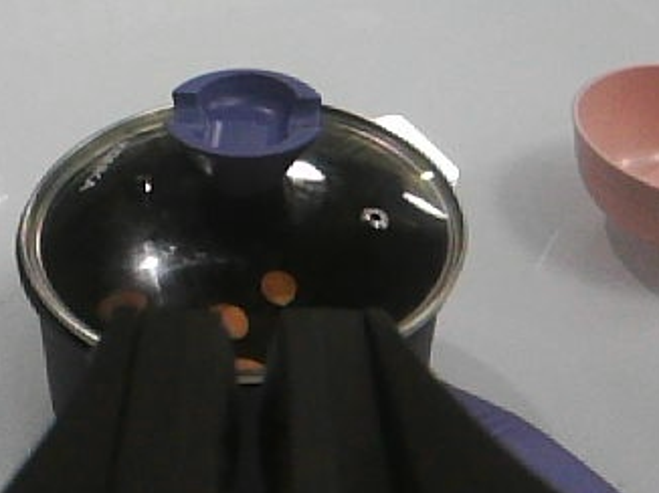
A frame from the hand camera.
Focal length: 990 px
distance from camera to the surface at (389, 59): 0.683 meters
depth of the surface at (219, 148): 0.354 meters
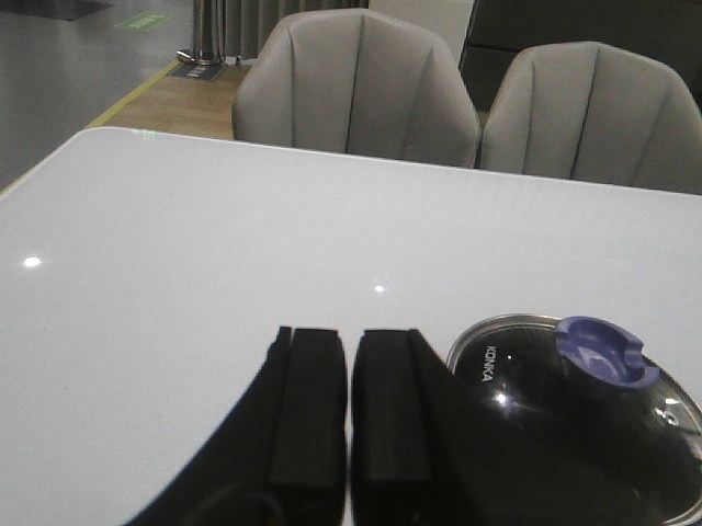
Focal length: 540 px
distance from camera to the surface at (158, 437): 0.396 meters
depth of the surface at (1, 294): 0.504 meters
